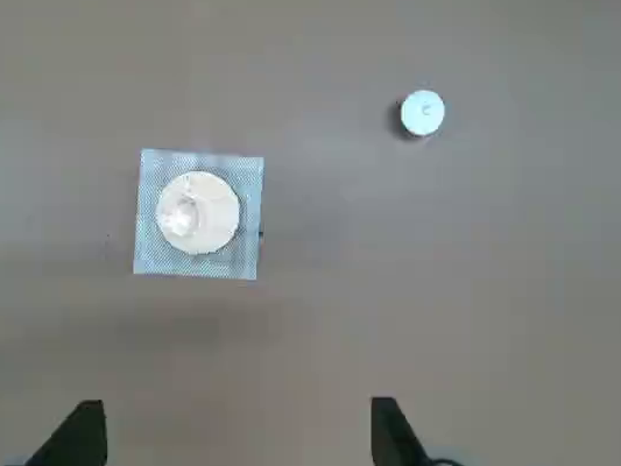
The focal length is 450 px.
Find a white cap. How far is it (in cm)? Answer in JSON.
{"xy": [422, 110], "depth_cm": 53.0}
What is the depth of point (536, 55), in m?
0.558
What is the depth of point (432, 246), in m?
0.582
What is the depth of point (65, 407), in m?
0.611
